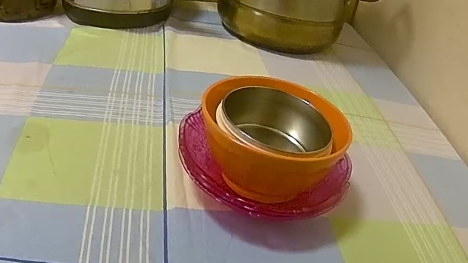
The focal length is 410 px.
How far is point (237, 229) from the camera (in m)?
0.405
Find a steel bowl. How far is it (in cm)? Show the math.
Pixel: (264, 117)
Opposite edges: (221, 103), (332, 138)
Span in pixels = sqrt((332 - 221)^2 + (138 - 103)^2) = 116 px
Real span: about 11.8 cm
Distance = focal length * real span / span in pixels = 410 * 11.8 / 116 = 41.7 cm
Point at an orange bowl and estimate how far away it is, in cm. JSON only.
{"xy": [267, 177], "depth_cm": 36.0}
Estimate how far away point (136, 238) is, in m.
0.386
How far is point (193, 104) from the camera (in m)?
0.567
